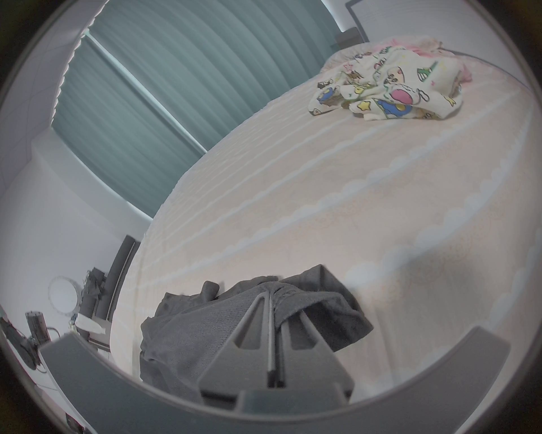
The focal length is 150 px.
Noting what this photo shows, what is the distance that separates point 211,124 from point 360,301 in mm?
1635

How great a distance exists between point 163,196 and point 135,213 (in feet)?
2.071

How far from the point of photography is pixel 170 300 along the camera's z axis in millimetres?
176

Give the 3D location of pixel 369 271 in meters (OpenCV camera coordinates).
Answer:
(0.070, 0.038, 0.088)

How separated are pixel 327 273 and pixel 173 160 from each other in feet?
6.228

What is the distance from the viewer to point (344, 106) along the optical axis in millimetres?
230

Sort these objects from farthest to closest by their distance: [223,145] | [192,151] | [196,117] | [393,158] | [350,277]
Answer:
[192,151] → [196,117] → [223,145] → [393,158] → [350,277]

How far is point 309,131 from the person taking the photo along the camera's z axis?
0.257 meters

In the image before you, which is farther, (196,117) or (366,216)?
(196,117)

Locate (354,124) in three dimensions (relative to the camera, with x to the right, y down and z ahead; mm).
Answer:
(134, -148, 189)

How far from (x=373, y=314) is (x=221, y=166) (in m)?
0.527

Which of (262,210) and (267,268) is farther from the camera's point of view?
(262,210)

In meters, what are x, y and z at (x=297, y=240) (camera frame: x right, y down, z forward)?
(0.026, 0.022, 0.137)

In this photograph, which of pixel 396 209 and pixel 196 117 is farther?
pixel 196 117

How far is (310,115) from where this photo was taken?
0.307 metres

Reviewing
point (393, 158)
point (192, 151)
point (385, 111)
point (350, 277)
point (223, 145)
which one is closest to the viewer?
point (350, 277)

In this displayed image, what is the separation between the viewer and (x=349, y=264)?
0.099 meters

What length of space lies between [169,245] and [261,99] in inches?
55.10

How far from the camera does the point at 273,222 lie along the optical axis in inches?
6.76

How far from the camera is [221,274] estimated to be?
0.566 feet

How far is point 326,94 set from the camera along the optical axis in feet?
0.777

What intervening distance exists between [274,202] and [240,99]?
1.420 meters

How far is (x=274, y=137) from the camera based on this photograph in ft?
1.136
